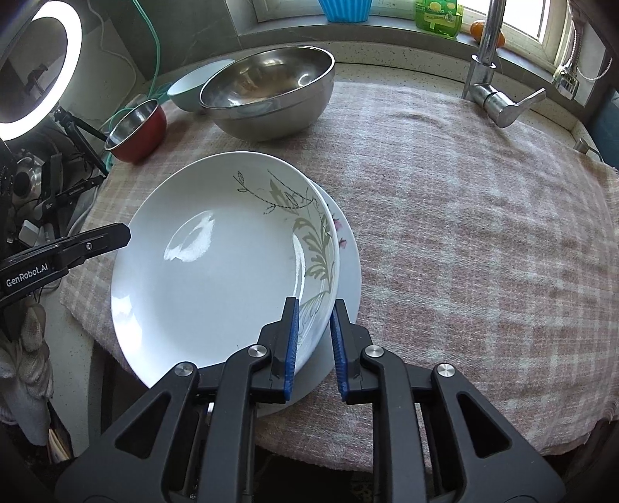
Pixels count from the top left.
(1) Depth-wise, the spot at (x=292, y=324) or the pink-flowered plate at (x=348, y=252): which comes first?
Solution: the spot at (x=292, y=324)
(2) Depth-wise, the spot at (x=183, y=108) or the spot at (x=200, y=180): which comes first?
Solution: the spot at (x=200, y=180)
(3) Depth-wise, the spot at (x=346, y=49) or the spot at (x=391, y=173): which comes first?
Solution: the spot at (x=391, y=173)
(4) How far from the camera would you say the spot at (x=226, y=268) is? I need it in centimetres.
Solution: 16.5 cm
(5) depth of the spot at (x=500, y=207)
I need it in centimetres.
Solution: 17.4 cm
(6) The spot at (x=200, y=180) is how far from the pink-flowered plate at (x=348, y=252)? I need it in centimetres.
Solution: 13.0 cm
